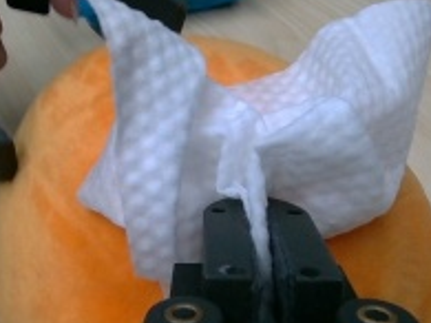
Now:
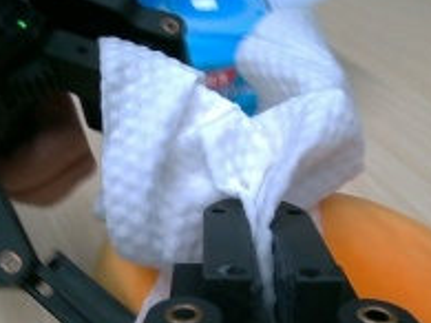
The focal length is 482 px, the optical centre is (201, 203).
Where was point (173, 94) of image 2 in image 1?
moved
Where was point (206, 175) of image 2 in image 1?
moved
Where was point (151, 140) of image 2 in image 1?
moved
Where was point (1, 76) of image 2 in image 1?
out of view
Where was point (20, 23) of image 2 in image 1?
out of view
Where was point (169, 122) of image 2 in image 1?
moved
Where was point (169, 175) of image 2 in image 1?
moved
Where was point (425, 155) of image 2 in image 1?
out of view
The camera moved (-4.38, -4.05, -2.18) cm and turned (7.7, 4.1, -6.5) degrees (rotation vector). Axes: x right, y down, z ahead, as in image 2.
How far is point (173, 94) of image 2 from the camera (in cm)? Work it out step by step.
Match in image 1: it moved, so can't triangulate
Estimated depth ≈ 11.2 cm
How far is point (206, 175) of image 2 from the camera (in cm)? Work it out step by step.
Match in image 1: it moved, so can't triangulate
Estimated depth ≈ 10.5 cm
